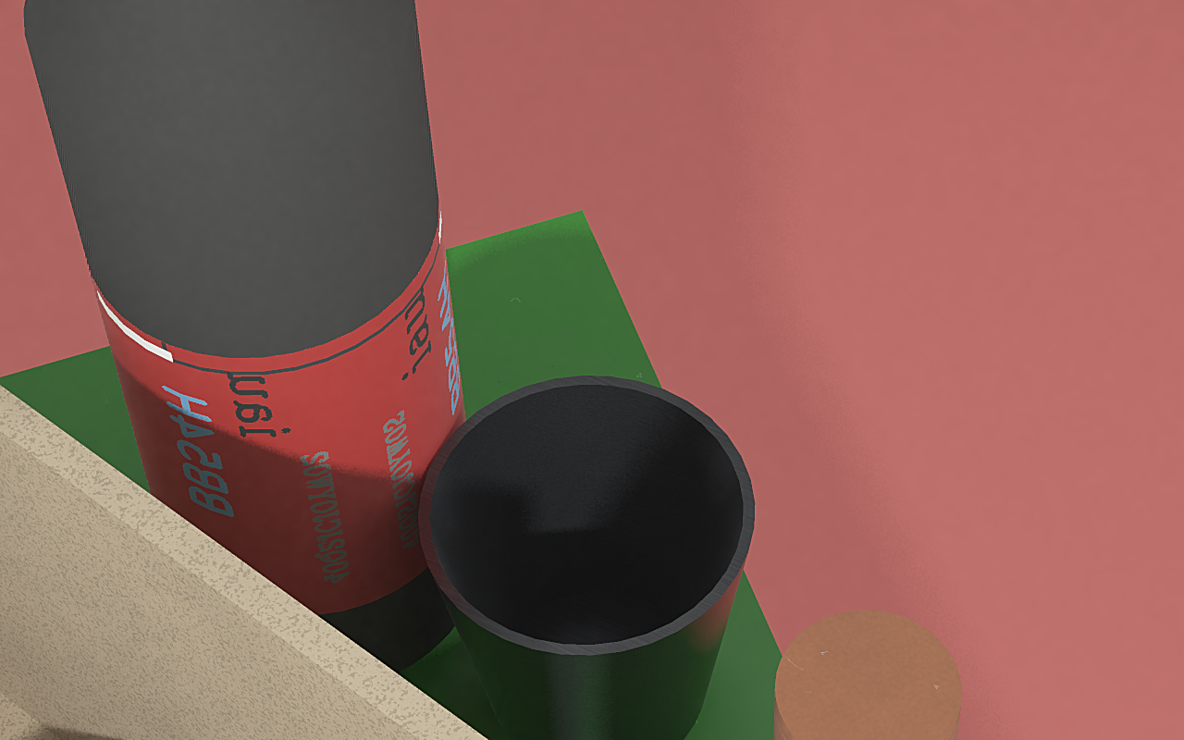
the cup located at (589, 555) distance to camera: 0.831 m
the point at (687, 572) depth estimate: 0.816 m
shallower of the point at (658, 326) and the point at (405, 142): the point at (405, 142)
the point at (461, 365) distance to camera: 0.897 m
lens-to-point at (366, 509) distance: 0.767 m
